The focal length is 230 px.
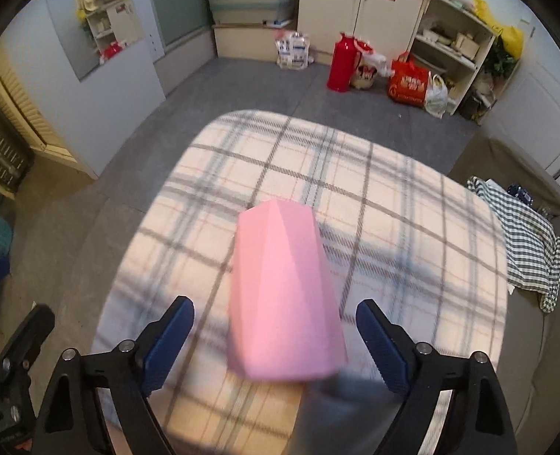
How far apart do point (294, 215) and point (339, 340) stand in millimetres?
72

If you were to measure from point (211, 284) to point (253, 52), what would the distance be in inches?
62.91

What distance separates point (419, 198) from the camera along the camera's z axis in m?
0.195

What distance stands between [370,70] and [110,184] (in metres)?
1.419

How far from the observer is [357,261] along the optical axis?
169 millimetres

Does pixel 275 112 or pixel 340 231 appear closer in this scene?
pixel 340 231

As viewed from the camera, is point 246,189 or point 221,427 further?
point 246,189

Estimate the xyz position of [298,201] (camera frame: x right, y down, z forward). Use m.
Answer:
(0.015, -0.022, 0.187)

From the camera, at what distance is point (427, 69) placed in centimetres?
90.2

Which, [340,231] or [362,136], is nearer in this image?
[340,231]

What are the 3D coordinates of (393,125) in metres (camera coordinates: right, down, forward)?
(0.585, -0.531, 0.993)

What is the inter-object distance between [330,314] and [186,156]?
0.191 meters

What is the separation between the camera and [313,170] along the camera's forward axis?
7.93 inches

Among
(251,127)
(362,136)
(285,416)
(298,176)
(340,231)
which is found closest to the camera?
(285,416)

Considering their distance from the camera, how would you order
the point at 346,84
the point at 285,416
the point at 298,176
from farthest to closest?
the point at 346,84 > the point at 298,176 > the point at 285,416

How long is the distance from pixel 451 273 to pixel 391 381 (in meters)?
0.154

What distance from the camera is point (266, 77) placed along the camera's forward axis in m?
1.124

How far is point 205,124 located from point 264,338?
40.97 inches

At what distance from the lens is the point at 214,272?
0.161 metres

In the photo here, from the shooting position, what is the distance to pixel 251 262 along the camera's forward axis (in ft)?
0.378

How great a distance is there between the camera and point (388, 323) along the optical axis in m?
0.084

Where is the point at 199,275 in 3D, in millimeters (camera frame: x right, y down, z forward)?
(-60, 35, 160)

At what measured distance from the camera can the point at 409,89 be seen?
0.988 metres
